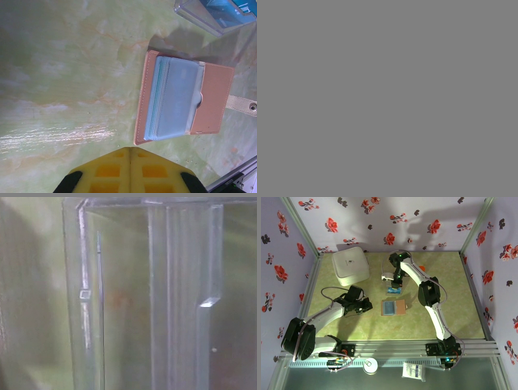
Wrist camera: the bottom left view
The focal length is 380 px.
What is the true 3D distance from the box at x=238, y=323 to the spot at x=217, y=336?
0.4 in
Please compute the straight-line distance between the spot at x=173, y=251 and the spot at x=97, y=238.
A. 1.1 in
B. 2.3 in
C. 0.3 in
D. 0.5 in
A
Tell me the distance from the viewpoint to the spot at x=173, y=251.
A. 5.5 in
B. 8.8 in
A
the depth at the spot at x=169, y=279?
A. 8.2 in
B. 12.1 in
C. 17.8 in
D. 5.6 in
D
Estimate how far the spot at x=220, y=323 lies from the spot at x=169, y=279 in the physical scene.
1.0 in
Determine the distance from the spot at x=208, y=233 to the spot at x=63, y=215.
A. 2.1 in
B. 1.4 in
A
please estimate depth for the box at x=238, y=323
A. 12.1 in
B. 5.6 in
C. 2.6 in
D. 1.2 in
B
